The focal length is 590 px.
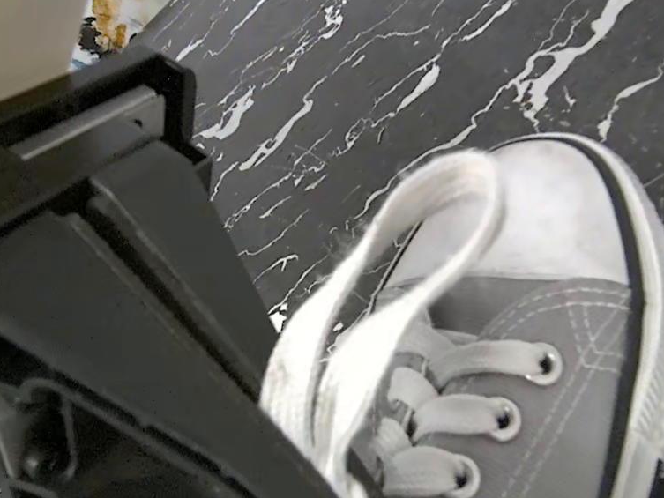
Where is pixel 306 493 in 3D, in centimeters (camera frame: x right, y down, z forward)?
(-0.4, 3.6, 9.0)

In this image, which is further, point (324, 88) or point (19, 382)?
point (324, 88)

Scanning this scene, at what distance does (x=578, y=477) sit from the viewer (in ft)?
0.390

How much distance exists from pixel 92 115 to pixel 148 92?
0.018 meters

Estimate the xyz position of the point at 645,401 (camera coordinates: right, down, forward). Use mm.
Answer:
(66, 31, 128)

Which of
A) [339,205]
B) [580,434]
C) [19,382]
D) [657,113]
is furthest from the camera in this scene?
[339,205]

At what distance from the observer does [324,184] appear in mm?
290

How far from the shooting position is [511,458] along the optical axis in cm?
12.1

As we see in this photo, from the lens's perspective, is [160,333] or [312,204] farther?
[312,204]

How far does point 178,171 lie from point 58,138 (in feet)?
0.075

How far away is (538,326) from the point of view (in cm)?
14.0

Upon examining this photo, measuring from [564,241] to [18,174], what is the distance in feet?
0.404

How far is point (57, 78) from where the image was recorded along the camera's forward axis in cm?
12.5

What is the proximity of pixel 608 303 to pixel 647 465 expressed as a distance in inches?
1.33

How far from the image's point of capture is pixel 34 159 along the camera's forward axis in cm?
10.6

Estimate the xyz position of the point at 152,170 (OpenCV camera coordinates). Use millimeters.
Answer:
(-35, -13, 114)

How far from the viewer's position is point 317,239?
0.270m

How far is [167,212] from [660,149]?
6.78 inches

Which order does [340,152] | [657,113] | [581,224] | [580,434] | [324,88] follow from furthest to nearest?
[324,88], [340,152], [657,113], [581,224], [580,434]

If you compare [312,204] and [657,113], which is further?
[312,204]

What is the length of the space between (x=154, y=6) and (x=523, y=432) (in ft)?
1.986

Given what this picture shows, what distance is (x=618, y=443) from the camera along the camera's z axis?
12.3 cm

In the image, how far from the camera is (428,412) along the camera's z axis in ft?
0.435
